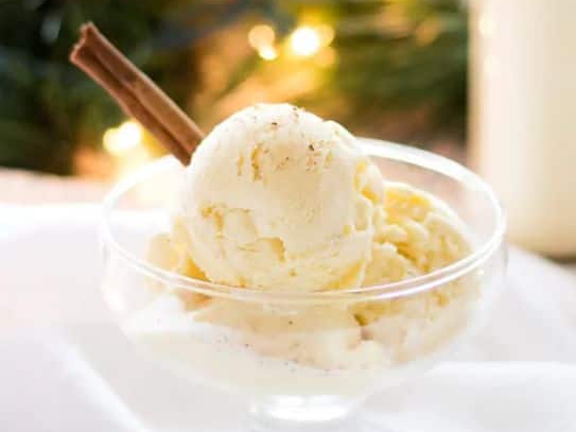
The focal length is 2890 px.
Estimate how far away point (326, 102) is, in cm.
108.0
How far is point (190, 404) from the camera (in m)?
0.833
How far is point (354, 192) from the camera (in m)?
0.757
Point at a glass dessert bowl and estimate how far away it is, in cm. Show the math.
Position in the image: (301, 344)
Endpoints: (145, 353), (480, 322)
Size in pixels = √((480 - 145)² + (353 - 322)²) = 336 px
True size ≈ 9.0 cm
Depth = focal length × true size / size in pixels = 2890 × 9.0 / 336 = 77.4 cm
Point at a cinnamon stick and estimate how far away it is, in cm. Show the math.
Position in the image: (136, 92)
Endpoints: (80, 37), (193, 150)
Size in pixels = √((193 - 80)² + (150 - 37)²) = 160 px
True size ≈ 4.5 cm
Depth = focal length × true size / size in pixels = 2890 × 4.5 / 160 = 81.3 cm
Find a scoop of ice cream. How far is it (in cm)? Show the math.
Position in the image: (281, 203)
Endpoints: (184, 188), (372, 218)
Size in pixels = √((372 - 184)² + (218 - 188)²) = 190 px
True size ≈ 5.0 cm
Depth = focal length × true size / size in pixels = 2890 × 5.0 / 190 = 76.1 cm
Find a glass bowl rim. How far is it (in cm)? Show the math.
Position in the image: (334, 293)
Endpoints: (102, 245), (503, 226)
Size in pixels = √((503 - 102)² + (245 - 226)²) = 401 px
True size ≈ 10.7 cm
Depth = focal length × true size / size in pixels = 2890 × 10.7 / 401 = 77.1 cm
